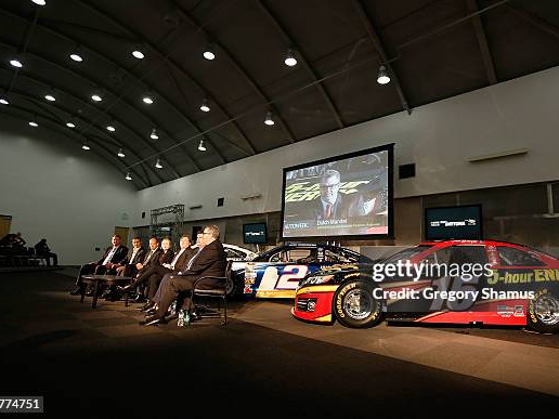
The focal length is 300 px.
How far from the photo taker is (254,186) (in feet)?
39.1

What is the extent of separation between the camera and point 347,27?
279 inches

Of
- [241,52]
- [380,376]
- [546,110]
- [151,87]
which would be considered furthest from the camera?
[151,87]

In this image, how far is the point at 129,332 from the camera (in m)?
3.46

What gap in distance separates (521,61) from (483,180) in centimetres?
269

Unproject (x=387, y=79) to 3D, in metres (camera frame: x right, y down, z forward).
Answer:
(2.47, -2.96, 6.64)

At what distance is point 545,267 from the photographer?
3667mm

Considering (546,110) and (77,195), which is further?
(77,195)

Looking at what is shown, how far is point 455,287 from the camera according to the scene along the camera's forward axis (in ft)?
12.2

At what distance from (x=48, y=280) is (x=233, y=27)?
8771mm

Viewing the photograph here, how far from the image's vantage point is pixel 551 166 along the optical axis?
5.62 metres

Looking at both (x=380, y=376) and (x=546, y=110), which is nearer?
(x=380, y=376)

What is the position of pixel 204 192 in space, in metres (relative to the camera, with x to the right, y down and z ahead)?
(-3.49, -0.82, 14.37)

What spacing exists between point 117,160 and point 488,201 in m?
18.6

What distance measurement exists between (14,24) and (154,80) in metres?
3.94

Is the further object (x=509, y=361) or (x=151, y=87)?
(x=151, y=87)

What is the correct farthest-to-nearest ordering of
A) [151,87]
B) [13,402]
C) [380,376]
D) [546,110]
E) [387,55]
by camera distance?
[151,87], [387,55], [546,110], [380,376], [13,402]

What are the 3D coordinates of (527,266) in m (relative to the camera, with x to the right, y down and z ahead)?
(3.25, 0.75, 3.70)

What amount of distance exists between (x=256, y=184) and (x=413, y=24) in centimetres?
732

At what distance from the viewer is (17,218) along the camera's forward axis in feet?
51.9

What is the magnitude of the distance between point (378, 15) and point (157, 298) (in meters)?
7.24

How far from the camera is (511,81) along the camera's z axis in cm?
638

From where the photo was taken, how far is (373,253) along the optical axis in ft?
26.4
